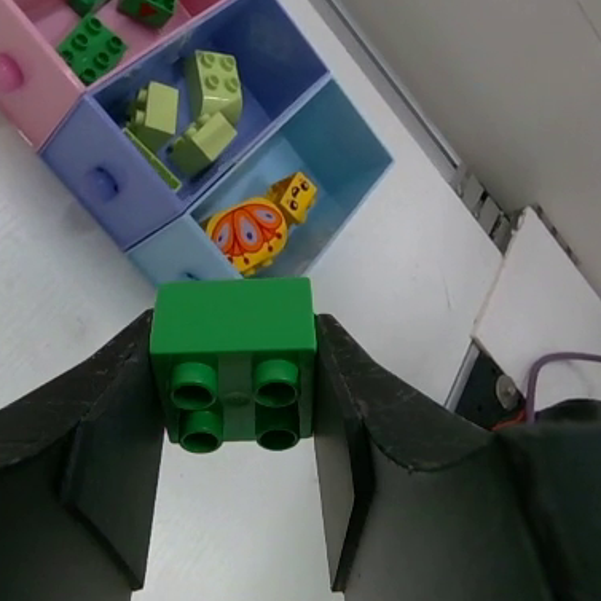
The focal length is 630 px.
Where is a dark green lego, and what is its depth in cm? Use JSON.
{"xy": [233, 343], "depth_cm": 11.9}
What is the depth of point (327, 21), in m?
0.570
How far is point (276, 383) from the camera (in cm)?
12.6
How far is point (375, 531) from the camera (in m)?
0.060
